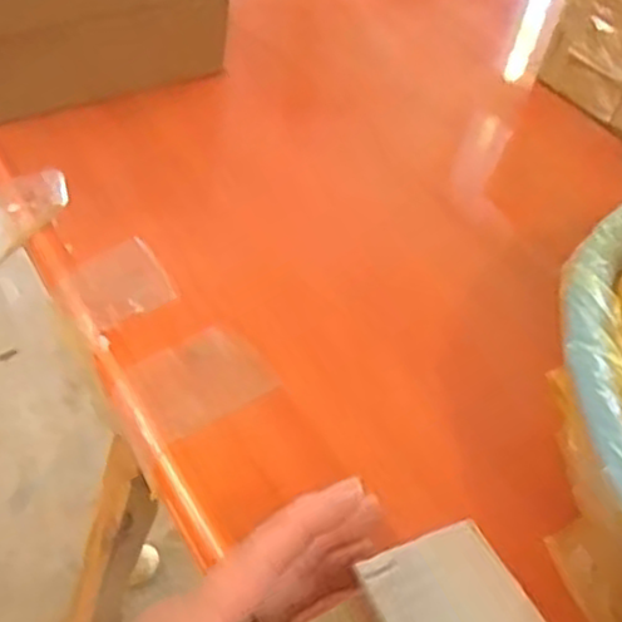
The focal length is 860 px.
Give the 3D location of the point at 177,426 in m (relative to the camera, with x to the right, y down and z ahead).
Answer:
(-0.068, 0.058, 0.442)

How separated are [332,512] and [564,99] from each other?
20.04 inches

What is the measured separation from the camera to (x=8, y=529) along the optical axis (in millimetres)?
1108

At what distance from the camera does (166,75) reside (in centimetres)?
62.0

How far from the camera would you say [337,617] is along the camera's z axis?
1.051ft

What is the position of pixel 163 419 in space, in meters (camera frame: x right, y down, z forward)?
(-0.076, 0.054, 0.443)

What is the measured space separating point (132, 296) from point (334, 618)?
228 mm

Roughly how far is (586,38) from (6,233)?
45.5 cm

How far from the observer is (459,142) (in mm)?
726

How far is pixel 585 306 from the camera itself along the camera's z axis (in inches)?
14.98

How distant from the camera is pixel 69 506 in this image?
3.749 ft

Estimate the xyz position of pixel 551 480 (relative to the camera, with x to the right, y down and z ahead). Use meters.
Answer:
(0.114, 0.080, 0.460)

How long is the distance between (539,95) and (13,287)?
84.1 centimetres

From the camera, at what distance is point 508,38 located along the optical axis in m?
0.81

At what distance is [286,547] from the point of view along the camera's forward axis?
31.0cm

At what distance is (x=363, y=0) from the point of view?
0.75 meters
